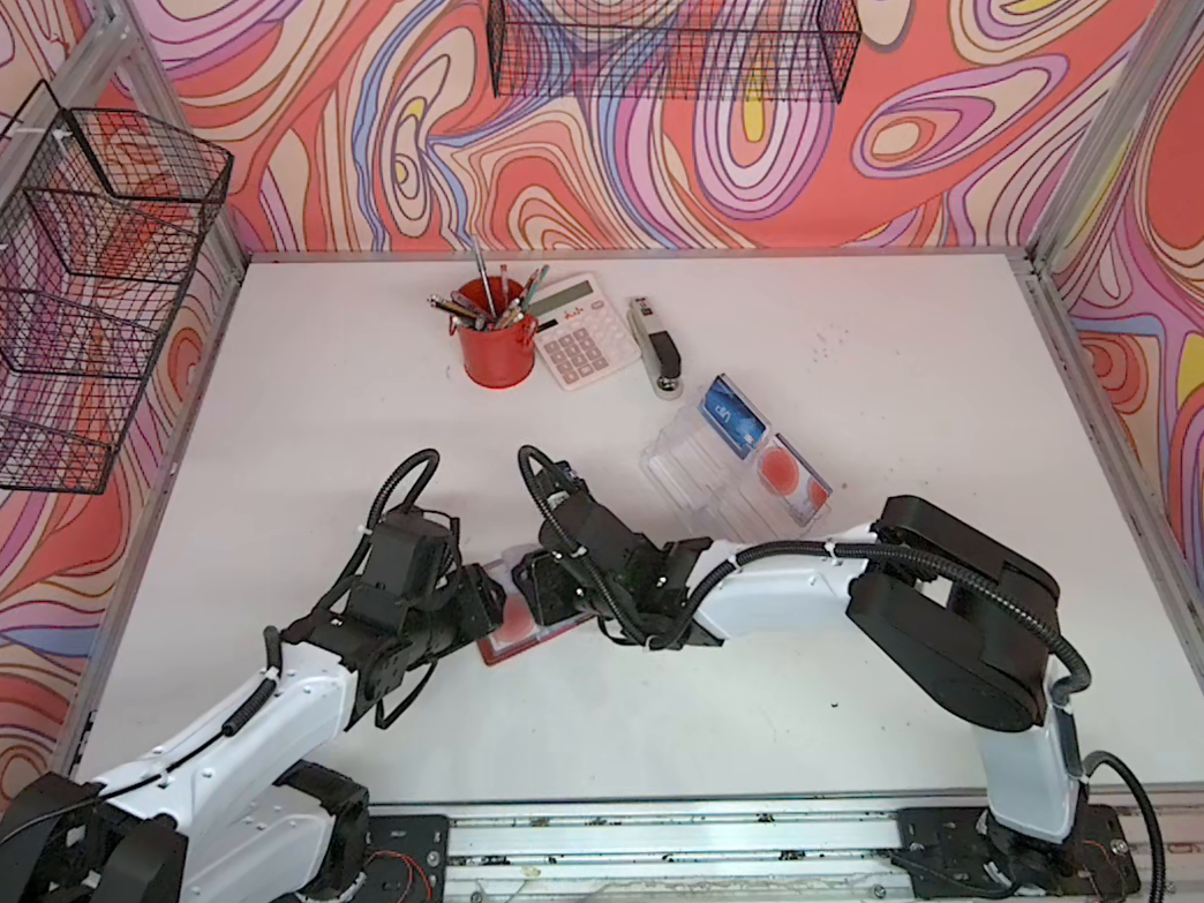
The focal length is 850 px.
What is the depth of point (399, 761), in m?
0.808
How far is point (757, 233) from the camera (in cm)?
126.6
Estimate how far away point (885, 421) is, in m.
1.064
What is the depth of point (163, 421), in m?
1.081
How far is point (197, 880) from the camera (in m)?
0.507
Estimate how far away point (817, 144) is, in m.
1.159
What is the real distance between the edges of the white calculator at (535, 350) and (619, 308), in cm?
12.8
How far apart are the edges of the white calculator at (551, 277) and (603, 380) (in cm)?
16.4
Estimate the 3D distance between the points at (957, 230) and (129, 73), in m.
1.142
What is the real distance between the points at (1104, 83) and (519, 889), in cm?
112.8
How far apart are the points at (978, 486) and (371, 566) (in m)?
0.703
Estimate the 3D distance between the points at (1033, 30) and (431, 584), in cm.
94.2
